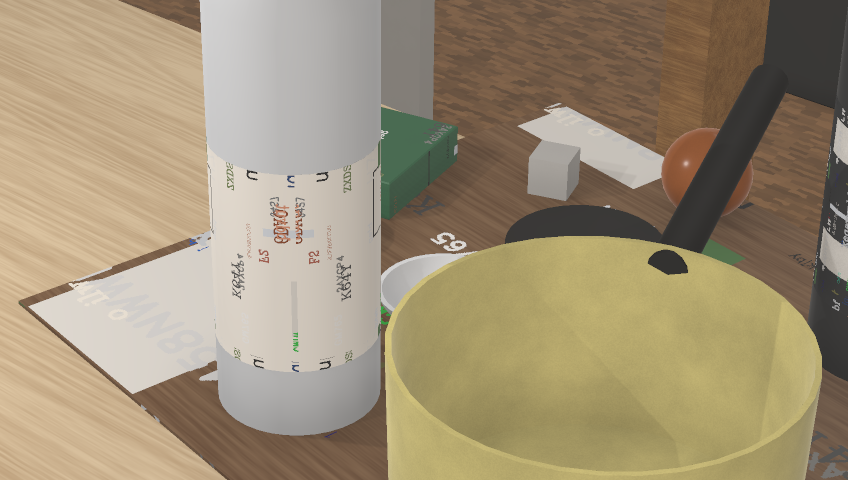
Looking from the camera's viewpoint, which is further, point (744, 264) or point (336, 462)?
point (744, 264)

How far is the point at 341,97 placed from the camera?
3.171ft

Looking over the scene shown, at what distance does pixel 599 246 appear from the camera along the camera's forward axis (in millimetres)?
1010

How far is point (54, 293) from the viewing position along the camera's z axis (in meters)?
1.175

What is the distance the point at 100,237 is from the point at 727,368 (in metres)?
0.424

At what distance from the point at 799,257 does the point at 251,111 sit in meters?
0.409

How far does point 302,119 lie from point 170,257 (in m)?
0.275

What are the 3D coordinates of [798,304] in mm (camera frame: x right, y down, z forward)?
(218, 38, 1175)

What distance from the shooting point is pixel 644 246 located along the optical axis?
1.005m

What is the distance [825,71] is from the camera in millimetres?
3507

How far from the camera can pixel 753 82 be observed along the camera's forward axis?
3.628ft

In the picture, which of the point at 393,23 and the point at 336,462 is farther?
the point at 393,23

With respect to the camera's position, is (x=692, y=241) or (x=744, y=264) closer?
(x=692, y=241)

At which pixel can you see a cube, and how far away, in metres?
[553,170], 1.272 metres

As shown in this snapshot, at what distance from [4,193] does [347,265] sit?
0.355 m

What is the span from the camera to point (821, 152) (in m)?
3.387

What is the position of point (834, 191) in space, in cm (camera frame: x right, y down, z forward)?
(21.9, -2.6, 107.2)

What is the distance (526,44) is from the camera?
374.9 cm
